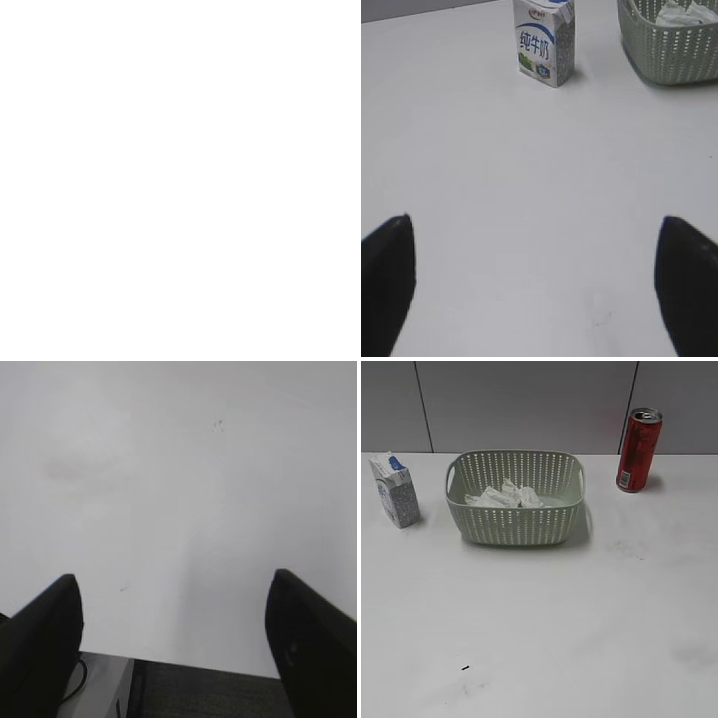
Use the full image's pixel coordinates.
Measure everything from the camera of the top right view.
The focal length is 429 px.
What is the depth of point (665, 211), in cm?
39.6
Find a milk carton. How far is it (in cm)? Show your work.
Position in the image: (545, 37)
Edge pixels: (515, 35), (575, 35)
Size in pixels = 575 − 515 = 60 px
Physical size ≈ 7.0 cm
Depth = focal length × physical size ÷ size in pixels = 429 × 7.0 ÷ 60 = 50.0 cm
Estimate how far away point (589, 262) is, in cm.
36.7
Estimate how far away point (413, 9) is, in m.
0.678
